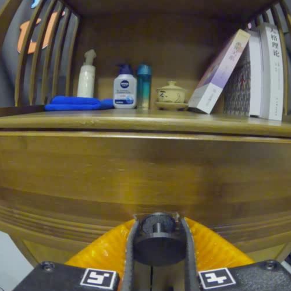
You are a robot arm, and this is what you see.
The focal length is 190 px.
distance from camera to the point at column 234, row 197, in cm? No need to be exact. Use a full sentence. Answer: Seen from the camera, the point at column 234, row 197 lies at a depth of 13 centimetres.
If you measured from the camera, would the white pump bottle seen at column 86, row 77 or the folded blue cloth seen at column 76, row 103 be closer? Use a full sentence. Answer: When the white pump bottle seen at column 86, row 77 and the folded blue cloth seen at column 76, row 103 are compared by distance to the camera, the closer is the folded blue cloth.
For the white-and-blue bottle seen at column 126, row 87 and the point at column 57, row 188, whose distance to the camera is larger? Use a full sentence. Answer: Depth comparison of the white-and-blue bottle seen at column 126, row 87 and the point at column 57, row 188: the farther is the white-and-blue bottle seen at column 126, row 87.
